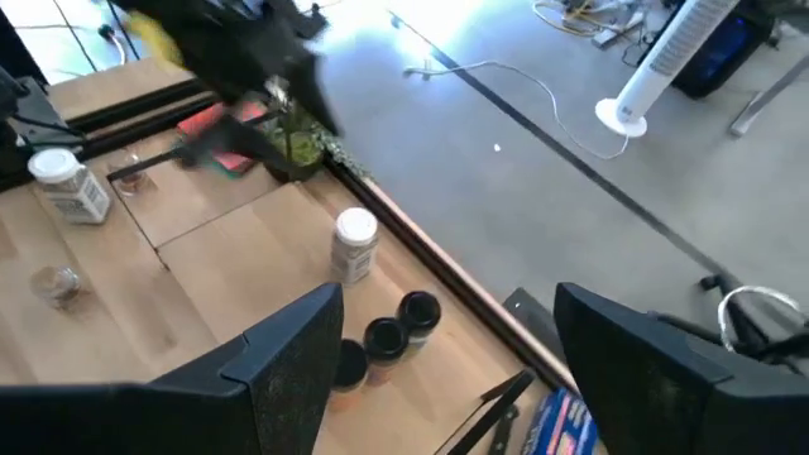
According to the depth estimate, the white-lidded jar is 0.451 m from the camera.
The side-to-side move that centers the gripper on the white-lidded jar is 0.072 m left.
